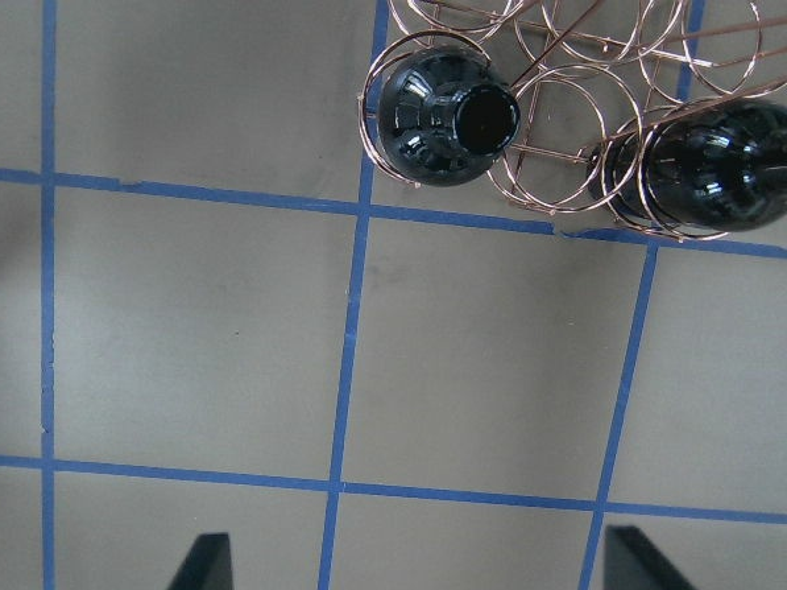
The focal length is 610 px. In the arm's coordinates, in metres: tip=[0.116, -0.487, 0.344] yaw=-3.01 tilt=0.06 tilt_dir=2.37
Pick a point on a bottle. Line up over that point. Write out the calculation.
Bottle: pixel (448, 115)
Going straight down, the gripper lands at: (368, 322)
Offset right in the image ~ 0.025 m
Offset up in the image ~ 0.121 m
Image right, in the arm's axes = (cos(yaw), sin(yaw)) = (cos(-3.01), sin(-3.01)) = (-0.991, -0.131)
Image up, in the arm's axes = (-sin(yaw), cos(yaw)) = (0.131, -0.991)
Move = offset right * image right + offset up * image up = 0.025 * (-0.991, -0.131) + 0.121 * (0.131, -0.991) = (-0.009, -0.123) m
Target = tip + move = (0.116, -0.487) + (-0.009, -0.123) = (0.107, -0.610) m
Length of the move = sqrt((-0.009)**2 + (-0.123)**2) = 0.123 m
Lined up before moving (within 0.02 m)? 0.123 >= 0.02, so no
